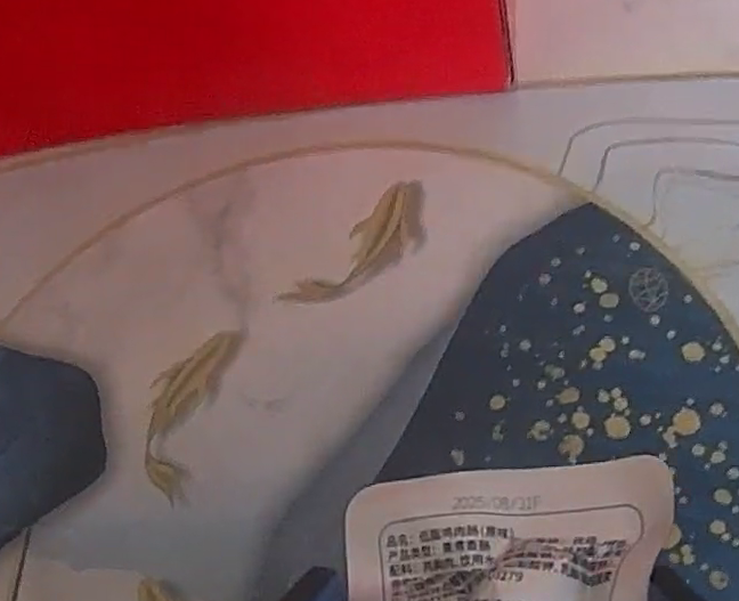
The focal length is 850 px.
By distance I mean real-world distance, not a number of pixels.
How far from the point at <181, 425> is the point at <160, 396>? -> 0.5 in
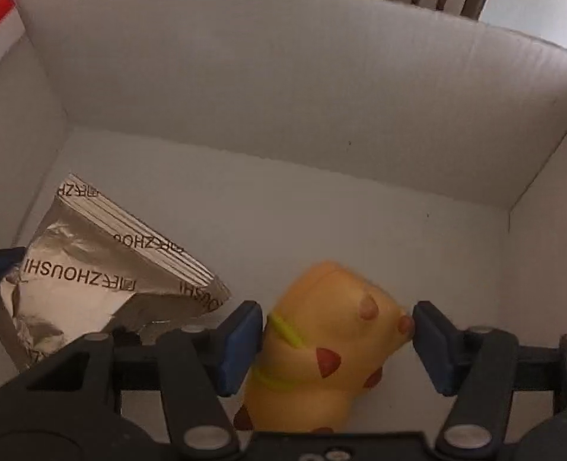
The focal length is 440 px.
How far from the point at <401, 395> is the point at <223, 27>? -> 6.5 in
